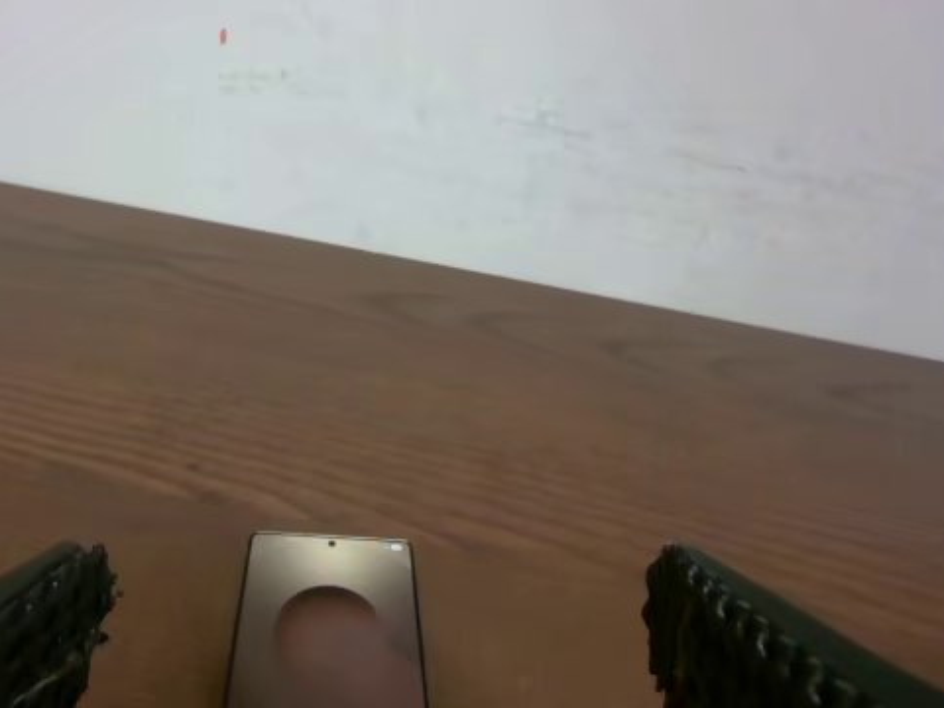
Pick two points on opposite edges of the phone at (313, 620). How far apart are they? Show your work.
Physical span ≈ 7.7 cm
Edges: (236, 620), (417, 620)
Apparent span = 417 - 236 = 181 px
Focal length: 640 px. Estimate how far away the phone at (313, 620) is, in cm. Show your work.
Distance = focal length · physical span / apparent span = 640 · 7.7 / 181 = 27.2 cm
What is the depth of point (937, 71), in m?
0.502
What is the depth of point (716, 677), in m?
0.081
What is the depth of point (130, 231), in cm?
57.0
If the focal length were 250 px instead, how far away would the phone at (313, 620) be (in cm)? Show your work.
Distance = focal length · physical span / apparent span = 250 · 7.7 / 181 = 10.6 cm
